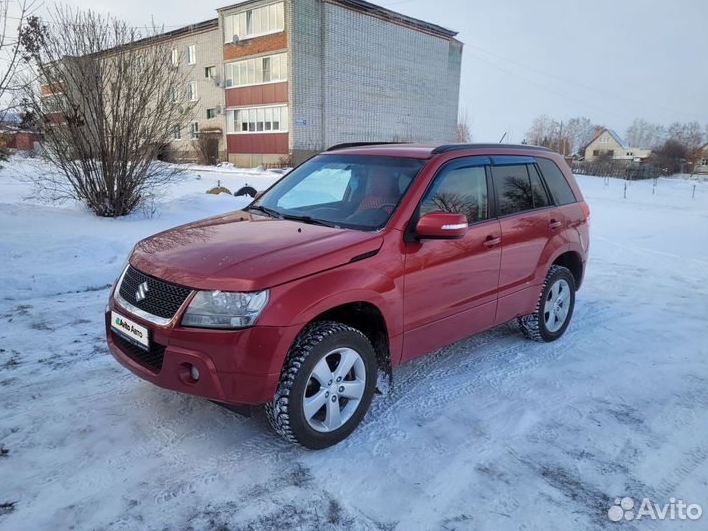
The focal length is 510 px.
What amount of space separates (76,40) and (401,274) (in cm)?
803

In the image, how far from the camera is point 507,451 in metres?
3.10

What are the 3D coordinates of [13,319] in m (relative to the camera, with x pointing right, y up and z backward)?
(-3.27, -0.52, -4.92)

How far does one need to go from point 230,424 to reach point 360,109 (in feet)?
108

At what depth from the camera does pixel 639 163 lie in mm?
47924

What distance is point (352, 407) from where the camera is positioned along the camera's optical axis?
10.4ft

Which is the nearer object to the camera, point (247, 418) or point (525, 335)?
point (247, 418)

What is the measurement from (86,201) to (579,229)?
8231 mm

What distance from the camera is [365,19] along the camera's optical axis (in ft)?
109

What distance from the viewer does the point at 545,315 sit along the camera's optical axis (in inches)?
189

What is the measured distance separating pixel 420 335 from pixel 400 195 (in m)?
0.98

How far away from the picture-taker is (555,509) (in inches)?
102

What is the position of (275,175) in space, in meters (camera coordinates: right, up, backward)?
(-3.73, 4.28, -24.36)

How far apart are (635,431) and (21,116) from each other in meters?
9.35

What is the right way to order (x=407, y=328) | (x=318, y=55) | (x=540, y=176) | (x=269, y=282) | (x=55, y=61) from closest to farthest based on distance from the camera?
(x=269, y=282)
(x=407, y=328)
(x=540, y=176)
(x=55, y=61)
(x=318, y=55)

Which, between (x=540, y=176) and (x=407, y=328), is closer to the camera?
(x=407, y=328)

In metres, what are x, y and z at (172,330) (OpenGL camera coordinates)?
(-0.99, -0.36, -2.81)

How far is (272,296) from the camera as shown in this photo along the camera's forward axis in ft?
9.00

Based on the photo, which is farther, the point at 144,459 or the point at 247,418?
the point at 247,418

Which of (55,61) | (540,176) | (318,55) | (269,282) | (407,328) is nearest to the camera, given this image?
(269,282)

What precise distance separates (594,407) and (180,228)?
3.28 metres

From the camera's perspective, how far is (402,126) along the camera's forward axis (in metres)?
37.1

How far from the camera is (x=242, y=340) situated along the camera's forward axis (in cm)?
270
